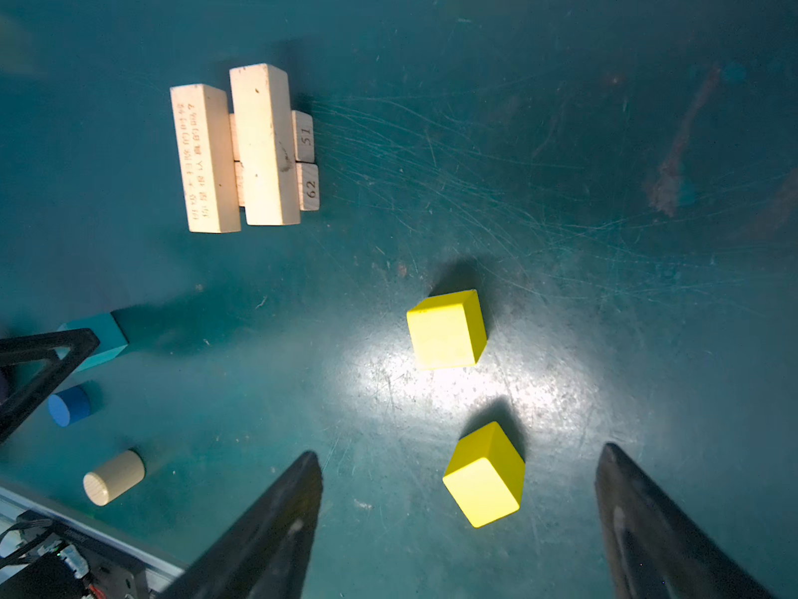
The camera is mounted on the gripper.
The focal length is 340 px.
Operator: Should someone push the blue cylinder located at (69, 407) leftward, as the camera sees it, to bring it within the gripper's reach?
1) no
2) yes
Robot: 1)
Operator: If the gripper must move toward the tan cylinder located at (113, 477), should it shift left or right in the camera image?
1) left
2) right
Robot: 1)
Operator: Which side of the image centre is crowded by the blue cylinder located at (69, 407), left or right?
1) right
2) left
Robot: 2)
